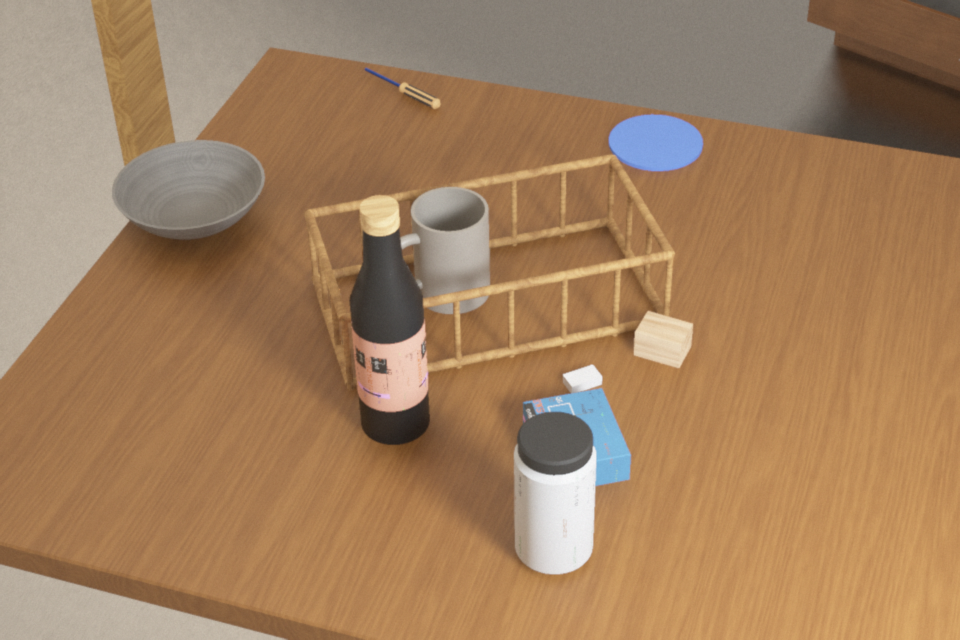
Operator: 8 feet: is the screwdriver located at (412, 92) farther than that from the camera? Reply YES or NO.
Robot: NO
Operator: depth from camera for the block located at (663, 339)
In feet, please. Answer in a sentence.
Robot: The block located at (663, 339) has a depth from the camera of 4.7 feet.
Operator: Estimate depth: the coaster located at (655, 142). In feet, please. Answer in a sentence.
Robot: The image puts the coaster located at (655, 142) at a depth of 5.6 feet.
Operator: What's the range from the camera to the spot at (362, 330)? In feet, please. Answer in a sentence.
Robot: From where the picture was taken, the spot at (362, 330) is about 4.2 feet away.
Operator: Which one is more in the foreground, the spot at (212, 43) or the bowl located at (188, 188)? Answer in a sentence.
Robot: Depth-wise, of the spot at (212, 43) and the bowl located at (188, 188), the nearer is the bowl located at (188, 188).
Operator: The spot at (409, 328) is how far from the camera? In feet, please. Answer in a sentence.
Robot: The depth of the spot at (409, 328) is 4.2 feet.
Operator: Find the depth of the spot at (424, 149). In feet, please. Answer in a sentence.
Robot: The estimated depth of the spot at (424, 149) from the camera is 5.6 feet.
